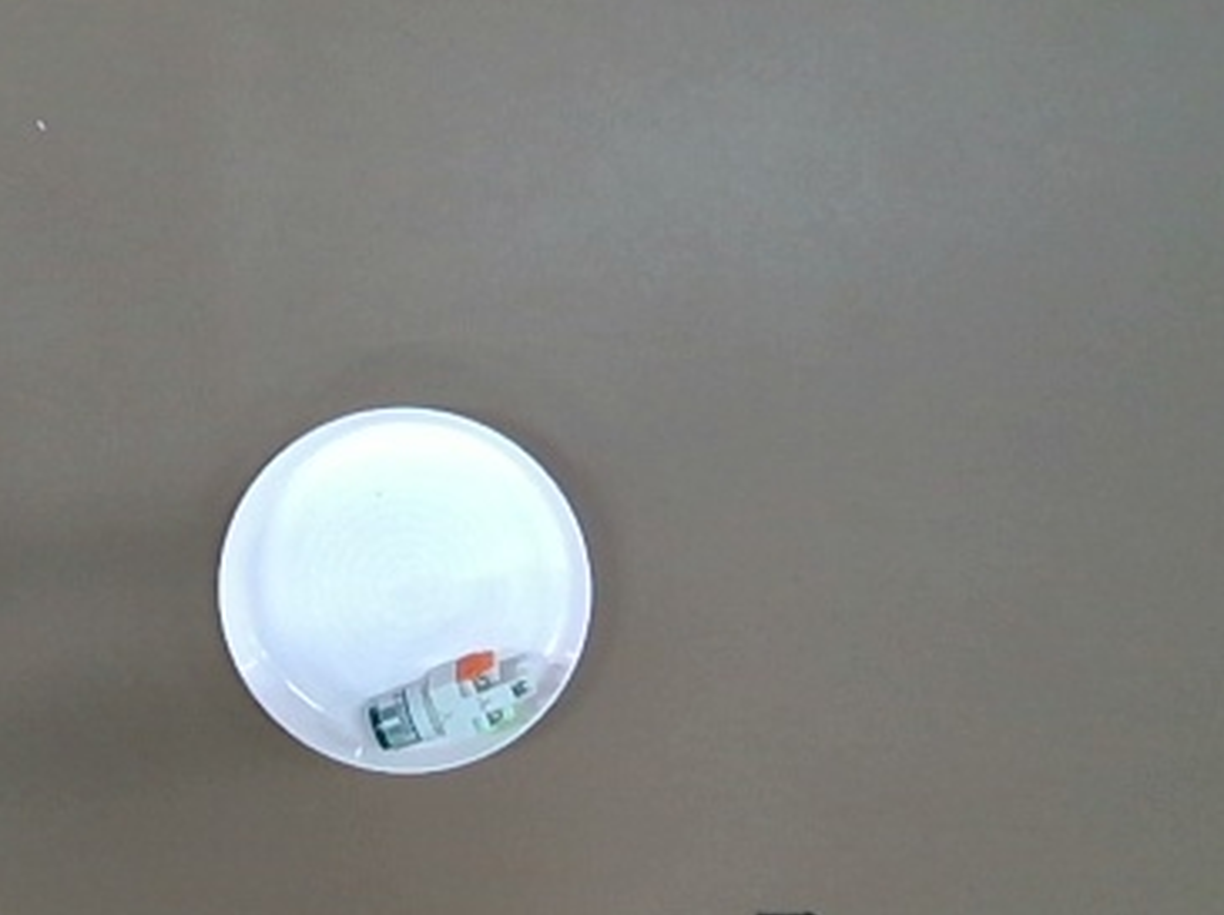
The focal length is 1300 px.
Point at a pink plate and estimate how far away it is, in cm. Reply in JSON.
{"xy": [383, 547], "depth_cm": 65.1}
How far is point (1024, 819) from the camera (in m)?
0.666
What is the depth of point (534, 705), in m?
0.644
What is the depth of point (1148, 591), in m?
0.650
